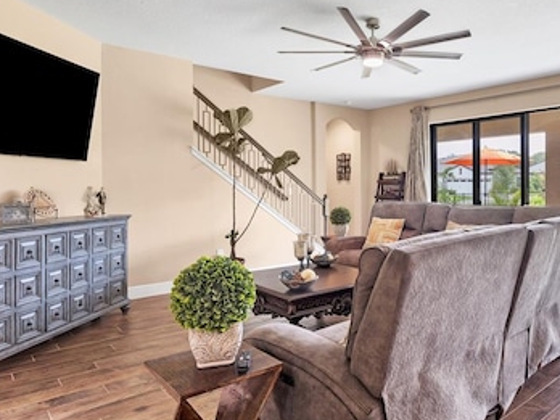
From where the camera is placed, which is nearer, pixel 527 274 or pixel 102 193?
pixel 527 274

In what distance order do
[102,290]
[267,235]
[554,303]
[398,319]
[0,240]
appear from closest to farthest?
[398,319], [554,303], [0,240], [102,290], [267,235]

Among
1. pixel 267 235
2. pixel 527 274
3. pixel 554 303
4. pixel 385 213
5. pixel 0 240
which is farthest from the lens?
pixel 267 235

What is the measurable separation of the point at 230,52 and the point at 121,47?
116 centimetres

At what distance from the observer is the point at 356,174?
8.72 meters

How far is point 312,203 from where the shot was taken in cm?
776

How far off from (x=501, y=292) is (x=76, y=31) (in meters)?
4.61

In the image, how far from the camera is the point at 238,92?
24.4ft

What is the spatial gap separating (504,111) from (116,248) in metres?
5.41

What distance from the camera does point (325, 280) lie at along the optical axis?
356cm

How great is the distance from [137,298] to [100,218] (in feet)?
4.70

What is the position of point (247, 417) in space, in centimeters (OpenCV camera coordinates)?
(-10, 73, 162)

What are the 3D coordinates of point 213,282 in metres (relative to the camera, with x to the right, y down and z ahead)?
(-0.21, 0.25, 1.59)

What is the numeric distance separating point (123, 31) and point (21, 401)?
3.34 metres

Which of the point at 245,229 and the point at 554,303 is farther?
the point at 245,229

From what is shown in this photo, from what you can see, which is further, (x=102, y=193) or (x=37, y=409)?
(x=102, y=193)

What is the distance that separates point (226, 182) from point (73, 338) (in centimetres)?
264

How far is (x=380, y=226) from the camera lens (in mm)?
5204

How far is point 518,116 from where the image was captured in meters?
5.93

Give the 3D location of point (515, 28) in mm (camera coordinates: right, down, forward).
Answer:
(2264, -1758, 3722)

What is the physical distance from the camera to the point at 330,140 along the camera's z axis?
9641mm

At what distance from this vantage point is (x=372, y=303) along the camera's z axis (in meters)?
1.57

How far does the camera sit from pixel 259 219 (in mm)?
6433
